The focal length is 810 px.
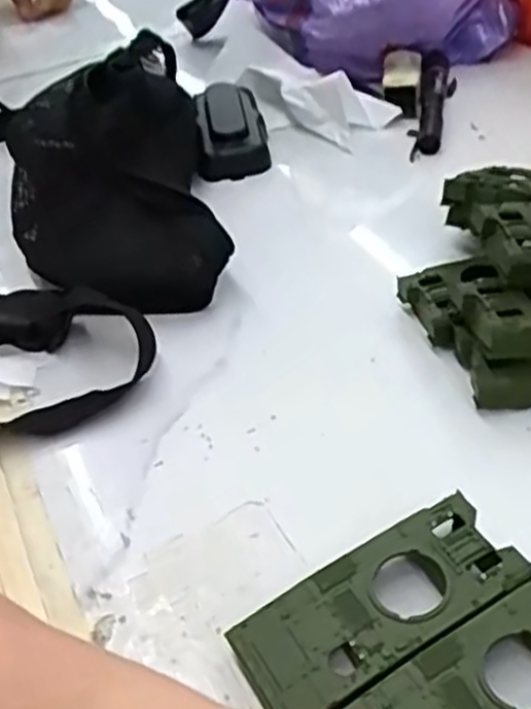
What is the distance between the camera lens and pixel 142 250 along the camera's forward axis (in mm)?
449

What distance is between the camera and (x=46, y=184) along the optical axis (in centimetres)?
49.9

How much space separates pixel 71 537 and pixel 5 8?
2.143ft

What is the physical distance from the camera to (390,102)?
59.6 cm

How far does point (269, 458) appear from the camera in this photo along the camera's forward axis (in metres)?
0.37

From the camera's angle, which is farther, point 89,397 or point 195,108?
point 195,108

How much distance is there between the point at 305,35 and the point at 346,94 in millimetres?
85

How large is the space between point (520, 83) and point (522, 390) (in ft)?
1.19

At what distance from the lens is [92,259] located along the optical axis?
457 mm

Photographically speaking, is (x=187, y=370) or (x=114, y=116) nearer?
(x=187, y=370)

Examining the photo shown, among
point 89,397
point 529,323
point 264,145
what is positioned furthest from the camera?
point 264,145

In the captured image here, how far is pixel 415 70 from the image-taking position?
0.61m

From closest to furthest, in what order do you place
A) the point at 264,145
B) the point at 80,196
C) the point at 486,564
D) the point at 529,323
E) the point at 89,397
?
the point at 486,564 < the point at 529,323 < the point at 89,397 < the point at 80,196 < the point at 264,145

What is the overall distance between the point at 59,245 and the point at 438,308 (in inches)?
8.58

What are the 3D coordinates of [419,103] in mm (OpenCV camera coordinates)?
(112, -181, 593)

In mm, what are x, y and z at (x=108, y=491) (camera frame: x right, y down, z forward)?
(-70, 61, 358)

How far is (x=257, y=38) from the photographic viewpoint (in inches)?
26.17

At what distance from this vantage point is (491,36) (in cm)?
65.9

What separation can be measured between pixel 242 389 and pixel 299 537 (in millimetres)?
92

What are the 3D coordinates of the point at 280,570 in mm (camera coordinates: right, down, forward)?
(6, 87, 321)

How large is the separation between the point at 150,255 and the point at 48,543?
175 mm

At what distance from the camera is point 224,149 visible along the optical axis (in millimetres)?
558

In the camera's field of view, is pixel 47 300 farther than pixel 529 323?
Yes
